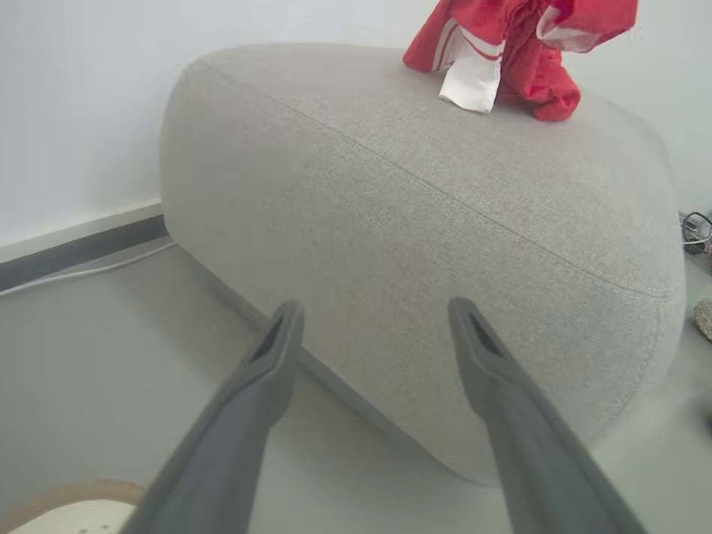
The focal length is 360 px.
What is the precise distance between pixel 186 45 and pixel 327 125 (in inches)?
14.32

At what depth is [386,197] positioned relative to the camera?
0.285m

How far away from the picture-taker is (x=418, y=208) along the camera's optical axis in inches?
10.83

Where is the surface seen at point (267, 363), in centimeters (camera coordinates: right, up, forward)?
(-1.9, -2.1, 8.1)

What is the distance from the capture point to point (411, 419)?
330mm

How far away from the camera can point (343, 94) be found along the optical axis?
1.110 feet

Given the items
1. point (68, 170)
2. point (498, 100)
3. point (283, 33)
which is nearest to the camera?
point (498, 100)

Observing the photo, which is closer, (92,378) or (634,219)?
(634,219)

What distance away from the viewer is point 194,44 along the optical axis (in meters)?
0.543

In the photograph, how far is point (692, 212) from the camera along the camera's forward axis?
112.7 cm

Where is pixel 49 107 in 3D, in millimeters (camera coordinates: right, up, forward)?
(-372, 193, 457)

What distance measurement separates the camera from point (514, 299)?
0.806ft

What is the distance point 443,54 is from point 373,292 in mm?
282

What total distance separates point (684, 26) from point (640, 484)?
3.939 feet

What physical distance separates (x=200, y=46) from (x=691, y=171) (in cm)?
143.6

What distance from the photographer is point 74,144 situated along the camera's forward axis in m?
0.505

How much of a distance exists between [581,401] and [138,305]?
563 mm

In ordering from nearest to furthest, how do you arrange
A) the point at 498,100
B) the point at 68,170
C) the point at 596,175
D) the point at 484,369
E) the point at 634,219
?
the point at 484,369 < the point at 634,219 < the point at 596,175 < the point at 498,100 < the point at 68,170

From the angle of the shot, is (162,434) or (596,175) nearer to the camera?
(596,175)

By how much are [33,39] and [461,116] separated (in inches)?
18.45

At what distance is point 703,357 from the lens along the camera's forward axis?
695mm

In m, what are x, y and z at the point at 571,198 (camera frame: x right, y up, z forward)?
(0.167, 0.054, 0.269)

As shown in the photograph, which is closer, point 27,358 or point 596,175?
point 596,175
